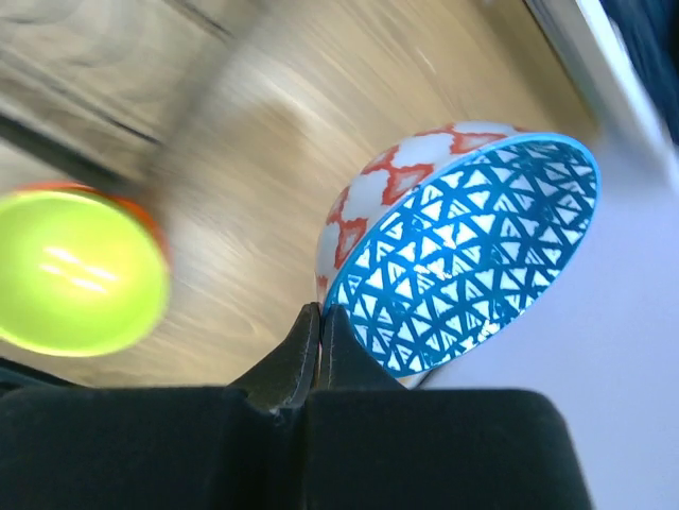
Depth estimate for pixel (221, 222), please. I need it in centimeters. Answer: It's 34.9cm away.
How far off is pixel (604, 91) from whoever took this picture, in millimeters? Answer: 366mm.
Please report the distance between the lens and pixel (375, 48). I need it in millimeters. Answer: About 340mm.
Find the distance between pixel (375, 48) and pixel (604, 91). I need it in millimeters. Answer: 209mm or so.
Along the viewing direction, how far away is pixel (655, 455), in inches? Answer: Somewhere near 12.9in.
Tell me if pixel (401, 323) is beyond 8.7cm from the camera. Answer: yep
